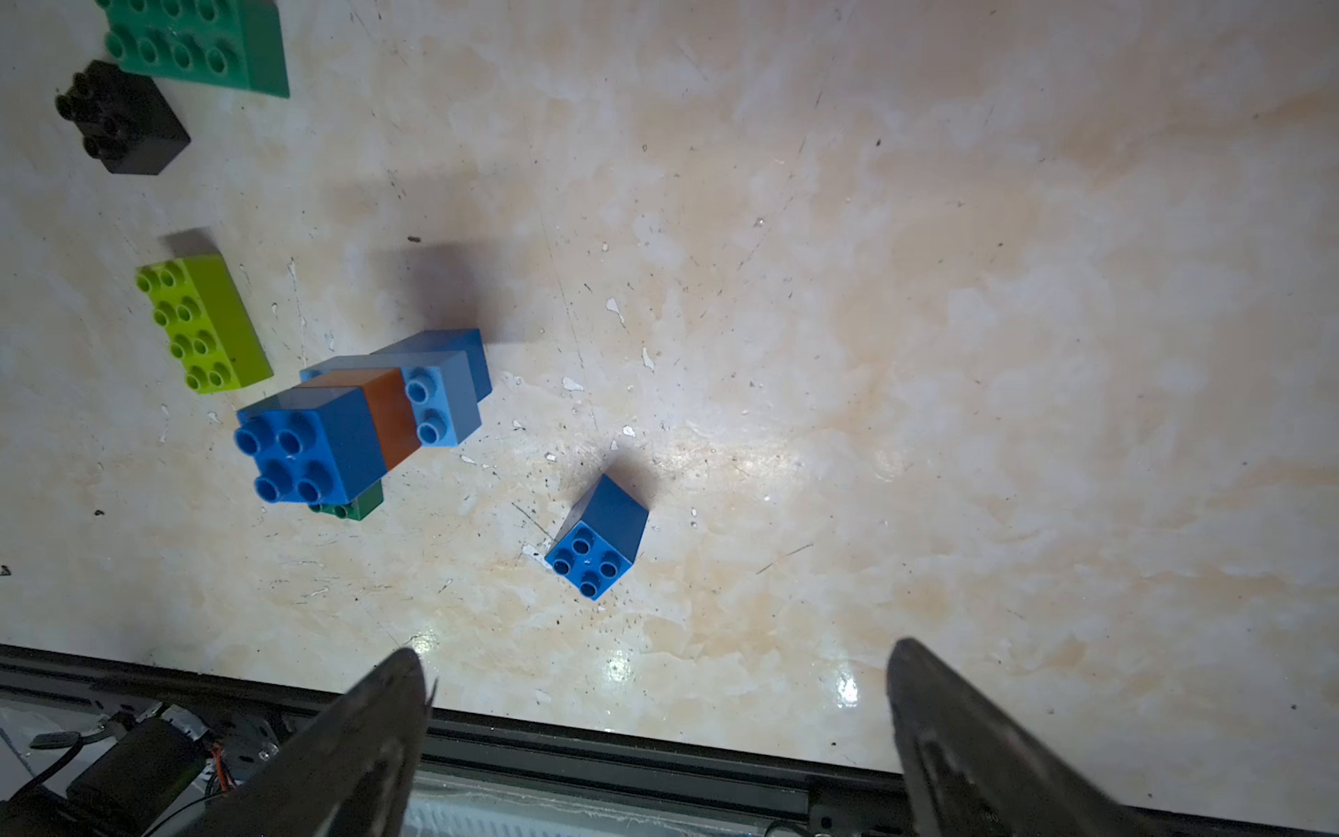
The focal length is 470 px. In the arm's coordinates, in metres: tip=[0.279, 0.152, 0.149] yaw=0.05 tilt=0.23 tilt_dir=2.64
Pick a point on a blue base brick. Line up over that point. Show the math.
Blue base brick: pixel (593, 556)
Spot straight below the gripper: (715, 415)
Offset right in the image ~ -0.050 m
Offset up in the image ~ -0.055 m
Image right, in the arm's axes = (cos(yaw), sin(yaw)) = (cos(0.05), sin(0.05)) = (0.999, 0.050)
Image up, in the arm's axes = (-sin(yaw), cos(yaw)) = (-0.050, 0.999)
Move = offset right * image right + offset up * image up = -0.050 * (0.999, 0.050) + (-0.055) * (-0.050, 0.999) = (-0.047, -0.057) m
New position = tip + move = (0.279, 0.152) + (-0.047, -0.057) = (0.232, 0.095) m
Distance to move = sqrt((-0.047)**2 + (-0.057)**2) = 0.074 m
Already lined up (within 0.02 m)? 0.074 >= 0.02, so no
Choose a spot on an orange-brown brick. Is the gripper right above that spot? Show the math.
Orange-brown brick: pixel (379, 381)
Spot straight below the gripper: (715, 415)
Offset right in the image ~ -0.115 m
Offset up in the image ~ 0.030 m
Image right, in the arm's axes = (cos(yaw), sin(yaw)) = (cos(0.05), sin(0.05)) = (0.999, 0.050)
Image up, in the arm's axes = (-sin(yaw), cos(yaw)) = (-0.050, 0.999)
Move = offset right * image right + offset up * image up = -0.115 * (0.999, 0.050) + 0.030 * (-0.050, 0.999) = (-0.116, 0.024) m
New position = tip + move = (0.279, 0.152) + (-0.116, 0.024) = (0.163, 0.176) m
Distance to move = sqrt((-0.116)**2 + 0.024**2) = 0.118 m
Lined up (within 0.02 m)? 0.118 >= 0.02, so no
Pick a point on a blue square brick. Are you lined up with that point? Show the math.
Blue square brick: pixel (439, 388)
Spot straight below the gripper: (715, 415)
Offset right in the image ~ -0.100 m
Offset up in the image ~ 0.025 m
Image right, in the arm's axes = (cos(yaw), sin(yaw)) = (cos(0.05), sin(0.05)) = (0.999, 0.050)
Image up, in the arm's axes = (-sin(yaw), cos(yaw)) = (-0.050, 0.999)
Move = offset right * image right + offset up * image up = -0.100 * (0.999, 0.050) + 0.025 * (-0.050, 0.999) = (-0.101, 0.020) m
New position = tip + move = (0.279, 0.152) + (-0.101, 0.020) = (0.178, 0.172) m
Distance to move = sqrt((-0.101)**2 + 0.020**2) = 0.103 m
Lined up (within 0.02 m)? 0.103 >= 0.02, so no
